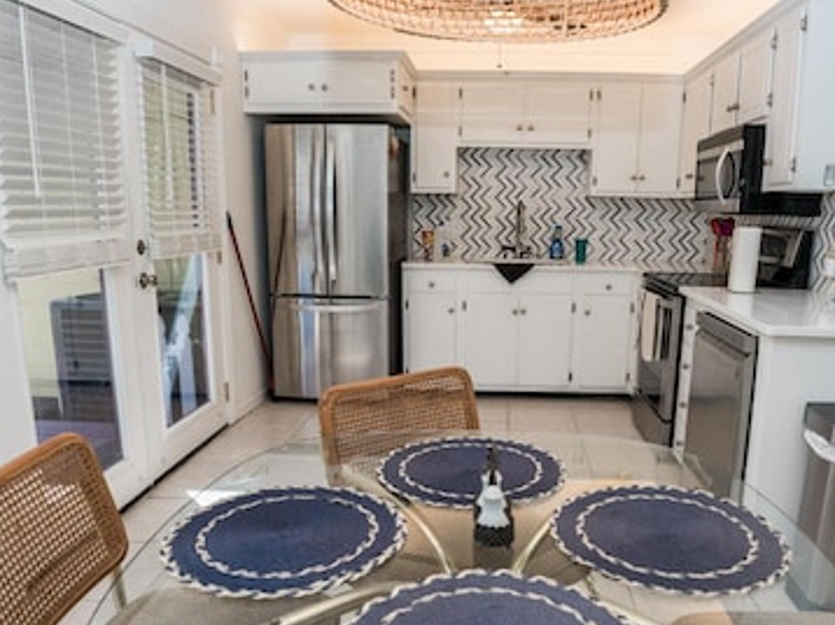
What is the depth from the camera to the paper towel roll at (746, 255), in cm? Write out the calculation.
Opposite edges: (747, 225), (741, 293)
Actual size across the line of sight ≈ 33.2 cm
Size in pixels = √((747 − 741)² + (293 − 225)²) = 68 px
Focal length ≈ 700 px
Depth = focal length × actual size / size in pixels = 700 × 33.2 / 68 = 341.8 cm
